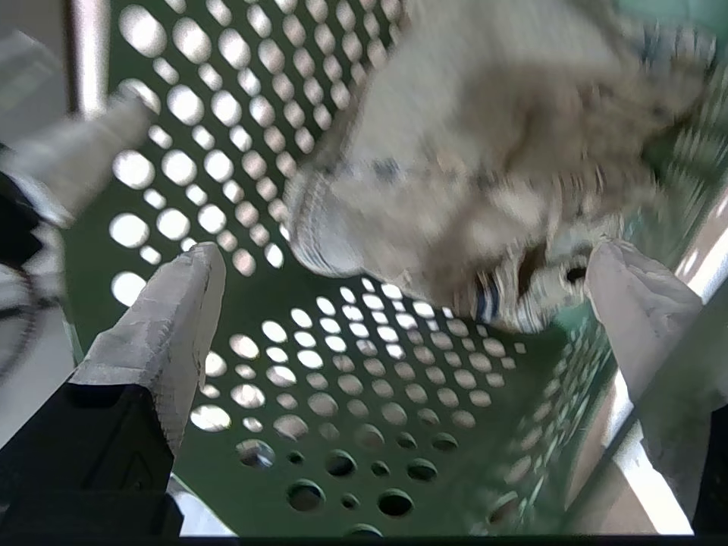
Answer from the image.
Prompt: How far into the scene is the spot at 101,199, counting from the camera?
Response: The camera is 29.0 cm from the spot at 101,199.

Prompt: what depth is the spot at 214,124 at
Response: About 33.0 cm from the camera.

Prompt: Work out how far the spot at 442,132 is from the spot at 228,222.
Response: The distance is about 17.0 cm.

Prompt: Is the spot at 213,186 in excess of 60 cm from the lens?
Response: nope

